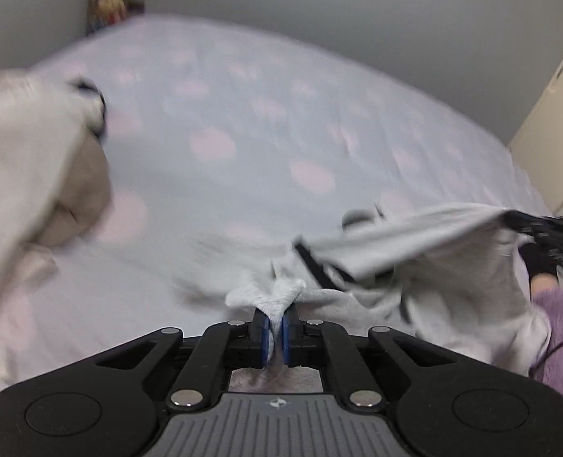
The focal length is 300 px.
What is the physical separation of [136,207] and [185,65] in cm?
39.8

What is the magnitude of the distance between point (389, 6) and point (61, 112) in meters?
1.50

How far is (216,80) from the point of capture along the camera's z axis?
0.51 m

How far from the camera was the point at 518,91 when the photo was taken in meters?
1.18

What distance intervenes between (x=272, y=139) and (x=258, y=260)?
0.724 ft

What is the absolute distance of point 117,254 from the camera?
9.34 inches

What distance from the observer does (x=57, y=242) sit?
20.2 centimetres

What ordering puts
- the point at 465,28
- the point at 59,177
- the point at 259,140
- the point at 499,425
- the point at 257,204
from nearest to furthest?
the point at 499,425 < the point at 59,177 < the point at 257,204 < the point at 259,140 < the point at 465,28

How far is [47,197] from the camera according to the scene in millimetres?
196

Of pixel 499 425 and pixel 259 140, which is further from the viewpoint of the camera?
pixel 259 140

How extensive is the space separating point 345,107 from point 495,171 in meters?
0.58

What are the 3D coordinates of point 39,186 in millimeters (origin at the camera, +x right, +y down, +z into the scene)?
(-208, -36, 191)

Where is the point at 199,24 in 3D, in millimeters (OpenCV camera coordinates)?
(-272, -669, 779)

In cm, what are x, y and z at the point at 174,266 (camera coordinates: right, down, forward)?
(-9.5, 3.3, 25.0)

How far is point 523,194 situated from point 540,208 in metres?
0.12

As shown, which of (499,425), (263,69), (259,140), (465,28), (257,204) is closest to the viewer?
(499,425)

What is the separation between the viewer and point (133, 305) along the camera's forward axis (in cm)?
21.4

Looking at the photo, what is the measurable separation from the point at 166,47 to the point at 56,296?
2.057ft

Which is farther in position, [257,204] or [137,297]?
[257,204]

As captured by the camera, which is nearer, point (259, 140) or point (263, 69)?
point (259, 140)

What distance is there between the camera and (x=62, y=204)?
213mm

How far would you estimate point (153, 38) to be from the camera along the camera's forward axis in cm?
60.0

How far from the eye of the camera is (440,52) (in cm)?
117.3
